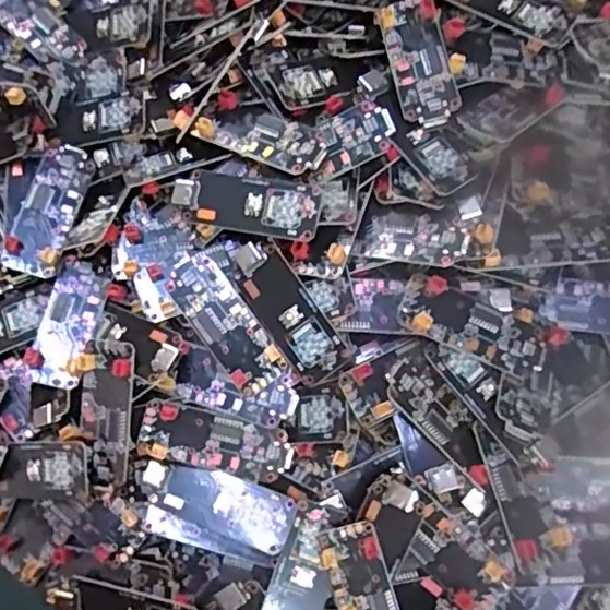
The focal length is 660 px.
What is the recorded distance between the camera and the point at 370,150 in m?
0.220

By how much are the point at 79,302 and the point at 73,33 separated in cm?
11.6

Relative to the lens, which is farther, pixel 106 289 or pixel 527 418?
pixel 106 289

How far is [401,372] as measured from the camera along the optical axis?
0.212 metres

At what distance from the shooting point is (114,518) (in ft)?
0.732

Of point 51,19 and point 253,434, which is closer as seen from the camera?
point 253,434

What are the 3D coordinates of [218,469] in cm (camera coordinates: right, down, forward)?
(-2.9, 5.6, 22.1)

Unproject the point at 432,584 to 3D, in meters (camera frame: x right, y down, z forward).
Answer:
(0.042, 0.091, 0.215)

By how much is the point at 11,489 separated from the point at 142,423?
0.185 feet

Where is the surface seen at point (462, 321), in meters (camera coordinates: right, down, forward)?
(0.052, 0.005, 0.219)

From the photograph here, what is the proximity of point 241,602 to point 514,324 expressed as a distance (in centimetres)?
12.7

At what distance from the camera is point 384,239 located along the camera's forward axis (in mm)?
225

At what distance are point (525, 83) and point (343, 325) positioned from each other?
0.358ft

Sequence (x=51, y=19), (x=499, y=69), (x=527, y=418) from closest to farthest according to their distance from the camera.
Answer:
(x=527, y=418) → (x=499, y=69) → (x=51, y=19)

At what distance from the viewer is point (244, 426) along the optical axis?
0.222 m

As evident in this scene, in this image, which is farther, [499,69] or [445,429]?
[499,69]

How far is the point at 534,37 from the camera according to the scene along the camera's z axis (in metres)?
0.234

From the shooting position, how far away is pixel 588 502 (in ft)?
0.717

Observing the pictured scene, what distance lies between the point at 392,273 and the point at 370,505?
3.10 inches

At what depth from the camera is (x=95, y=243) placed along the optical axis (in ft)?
0.781

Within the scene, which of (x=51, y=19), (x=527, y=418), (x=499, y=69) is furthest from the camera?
(x=51, y=19)

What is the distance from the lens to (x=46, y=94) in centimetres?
24.7

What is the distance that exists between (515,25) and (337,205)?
0.305 ft
